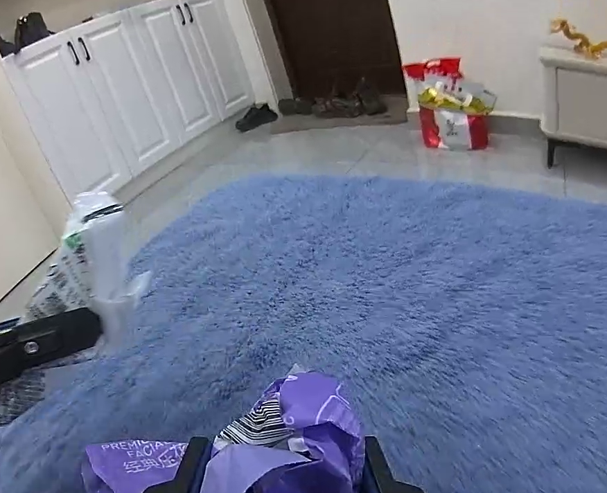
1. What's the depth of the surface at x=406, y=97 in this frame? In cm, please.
226.1 cm.
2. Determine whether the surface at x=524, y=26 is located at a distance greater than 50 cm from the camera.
Yep.
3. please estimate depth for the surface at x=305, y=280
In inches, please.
10.9 in.
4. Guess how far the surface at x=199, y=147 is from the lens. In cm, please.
239.0 cm.
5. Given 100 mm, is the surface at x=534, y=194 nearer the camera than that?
Nope.
